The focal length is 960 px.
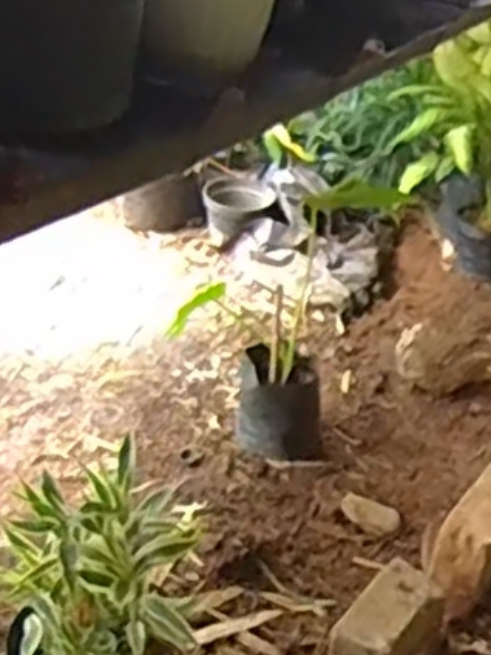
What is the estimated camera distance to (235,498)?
62.05 inches

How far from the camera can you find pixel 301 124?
2.33 meters

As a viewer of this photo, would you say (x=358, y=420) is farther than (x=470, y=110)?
No

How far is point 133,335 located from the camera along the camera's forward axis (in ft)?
6.59

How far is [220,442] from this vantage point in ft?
5.57

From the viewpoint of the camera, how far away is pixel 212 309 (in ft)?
6.71

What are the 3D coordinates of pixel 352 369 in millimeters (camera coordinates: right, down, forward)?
(211, 85, 1906)

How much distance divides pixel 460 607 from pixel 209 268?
1119 mm

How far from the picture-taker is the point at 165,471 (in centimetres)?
159.7

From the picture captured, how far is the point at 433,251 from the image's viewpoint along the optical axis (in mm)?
2348

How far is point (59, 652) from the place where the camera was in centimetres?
105.9

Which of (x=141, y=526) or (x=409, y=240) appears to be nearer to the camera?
(x=141, y=526)

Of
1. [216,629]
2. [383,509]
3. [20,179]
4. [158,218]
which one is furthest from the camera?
[158,218]

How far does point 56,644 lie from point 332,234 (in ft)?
4.58

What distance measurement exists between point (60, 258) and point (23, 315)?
224 millimetres

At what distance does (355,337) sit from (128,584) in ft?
3.54

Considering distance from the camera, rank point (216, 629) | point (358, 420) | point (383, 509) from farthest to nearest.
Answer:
point (358, 420) > point (383, 509) > point (216, 629)

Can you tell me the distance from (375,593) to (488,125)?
125.1 centimetres

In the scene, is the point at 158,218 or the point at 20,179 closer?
the point at 20,179

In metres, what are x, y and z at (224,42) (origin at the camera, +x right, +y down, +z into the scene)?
(-0.022, -0.294, 1.031)

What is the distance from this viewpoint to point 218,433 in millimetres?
1718

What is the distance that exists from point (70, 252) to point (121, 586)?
136.7cm

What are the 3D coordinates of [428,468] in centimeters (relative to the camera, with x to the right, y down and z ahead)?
(31.6, 24.4, 165.7)
